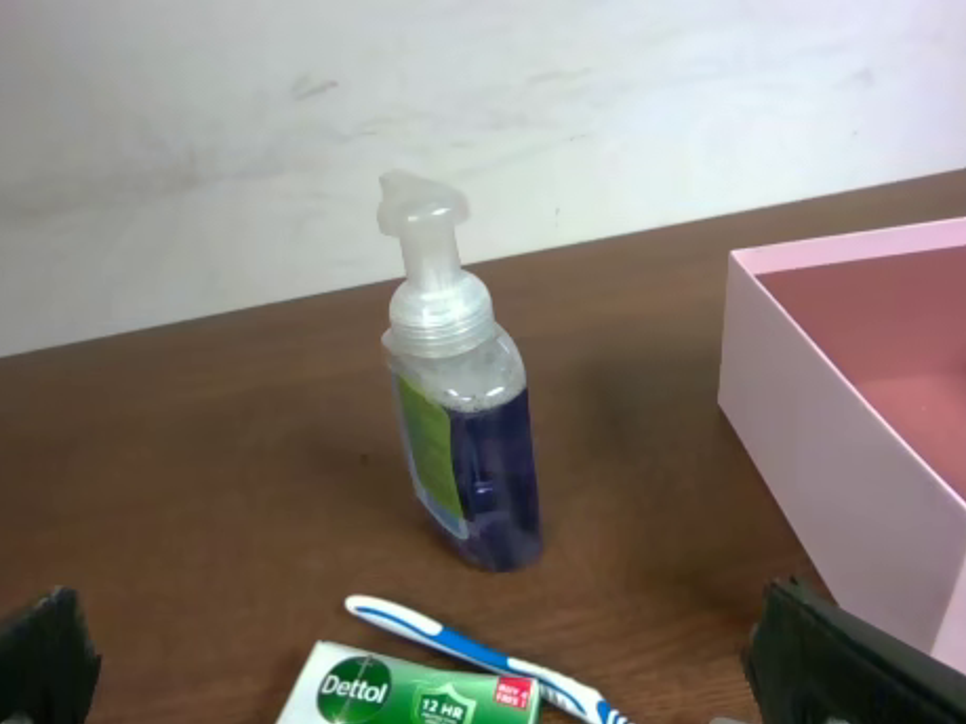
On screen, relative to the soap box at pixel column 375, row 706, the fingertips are higher.
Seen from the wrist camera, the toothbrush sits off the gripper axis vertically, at 139 millimeters down.
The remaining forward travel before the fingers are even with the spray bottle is 166 millimeters.
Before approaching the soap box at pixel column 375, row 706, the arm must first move 17 millimeters to the left and 132 millimeters down.
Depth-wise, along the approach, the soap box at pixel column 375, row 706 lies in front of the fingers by 91 millimeters.
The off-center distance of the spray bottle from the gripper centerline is 13 millimeters to the right.
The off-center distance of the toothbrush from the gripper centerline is 55 millimeters to the right.
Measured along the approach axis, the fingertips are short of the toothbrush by 100 millimeters.
